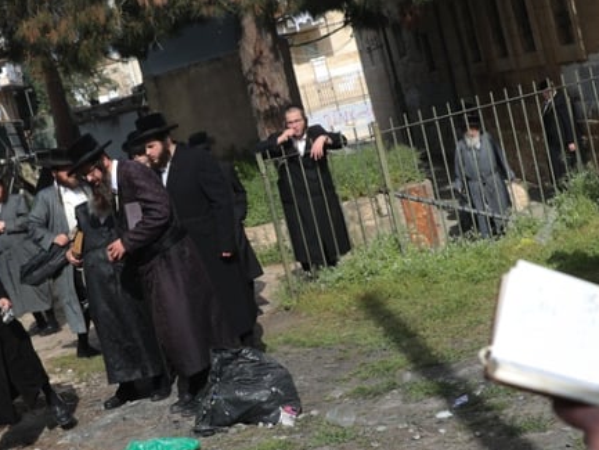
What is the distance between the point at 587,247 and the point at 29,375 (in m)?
5.37

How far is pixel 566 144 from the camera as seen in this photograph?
1386cm

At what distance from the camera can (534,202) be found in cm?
1312

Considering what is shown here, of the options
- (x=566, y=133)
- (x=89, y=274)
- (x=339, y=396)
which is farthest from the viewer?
(x=566, y=133)

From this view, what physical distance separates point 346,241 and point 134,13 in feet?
18.0

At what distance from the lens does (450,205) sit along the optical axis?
1165 cm

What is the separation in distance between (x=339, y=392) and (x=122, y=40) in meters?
9.55

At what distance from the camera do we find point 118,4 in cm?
1491

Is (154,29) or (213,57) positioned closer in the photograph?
(154,29)

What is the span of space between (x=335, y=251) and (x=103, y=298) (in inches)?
146

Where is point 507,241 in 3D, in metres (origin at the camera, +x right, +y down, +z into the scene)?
(2.09, 0.17, 11.19)

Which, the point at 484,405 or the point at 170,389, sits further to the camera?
the point at 170,389

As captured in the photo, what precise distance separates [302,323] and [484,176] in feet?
10.1

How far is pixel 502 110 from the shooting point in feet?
77.4

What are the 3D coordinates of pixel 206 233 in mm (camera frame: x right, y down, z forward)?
(-735, 66, 8455)

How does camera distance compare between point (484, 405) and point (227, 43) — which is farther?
point (227, 43)

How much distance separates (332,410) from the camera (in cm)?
694

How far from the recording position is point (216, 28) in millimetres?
27658

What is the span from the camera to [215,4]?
566 inches

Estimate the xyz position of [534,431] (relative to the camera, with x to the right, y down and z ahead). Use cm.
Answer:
(122, 108, 572)

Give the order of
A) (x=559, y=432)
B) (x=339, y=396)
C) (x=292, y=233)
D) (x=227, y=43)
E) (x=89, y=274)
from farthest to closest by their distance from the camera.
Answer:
(x=227, y=43), (x=292, y=233), (x=89, y=274), (x=339, y=396), (x=559, y=432)

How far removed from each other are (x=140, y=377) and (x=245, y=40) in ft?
27.6

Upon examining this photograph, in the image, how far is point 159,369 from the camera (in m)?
8.47
